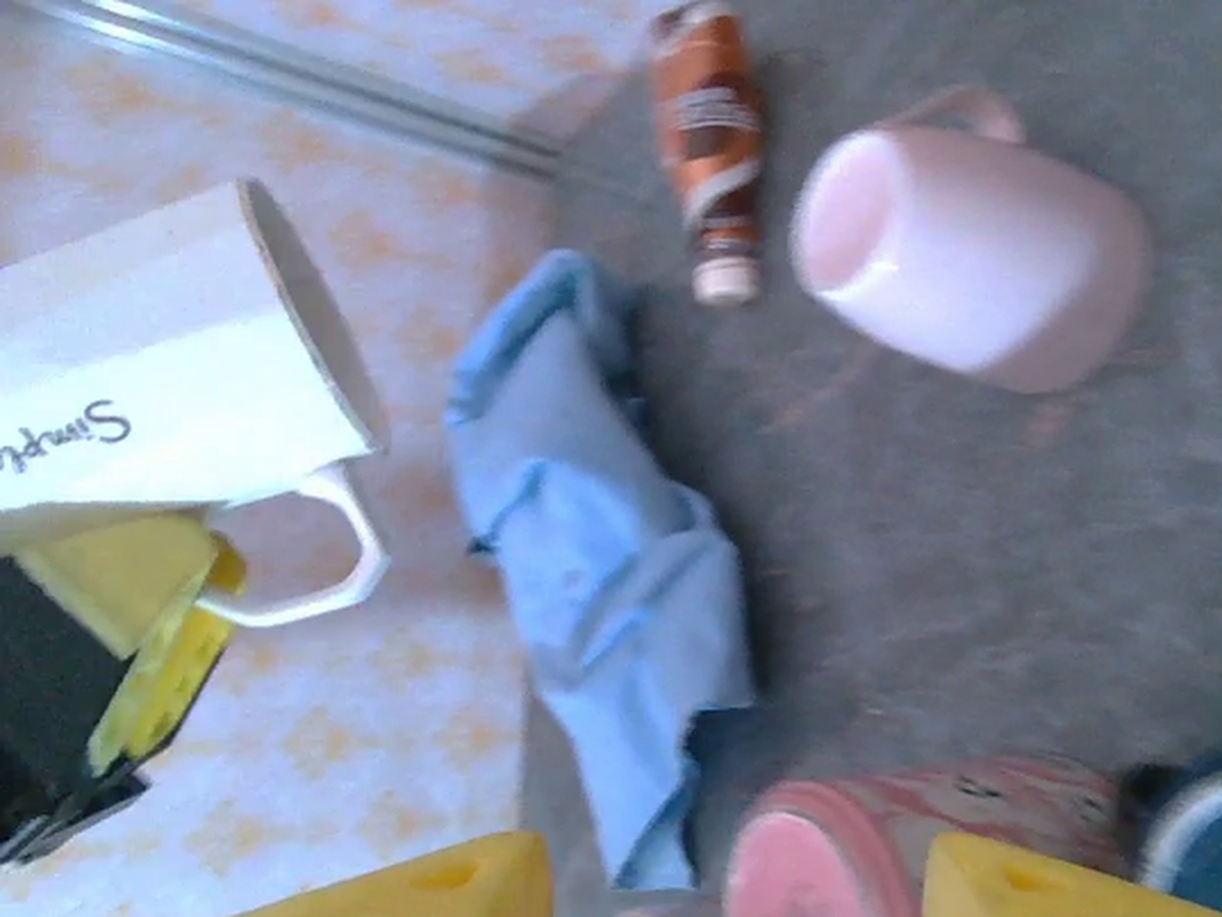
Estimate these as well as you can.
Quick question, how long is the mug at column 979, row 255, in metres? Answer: 0.119 metres
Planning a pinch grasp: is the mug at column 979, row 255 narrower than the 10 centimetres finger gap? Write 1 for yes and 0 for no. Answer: 1
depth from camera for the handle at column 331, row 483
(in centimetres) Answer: 24.6 centimetres
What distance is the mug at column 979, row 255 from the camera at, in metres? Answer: 0.273 metres
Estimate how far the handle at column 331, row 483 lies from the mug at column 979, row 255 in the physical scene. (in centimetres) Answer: 20.2 centimetres
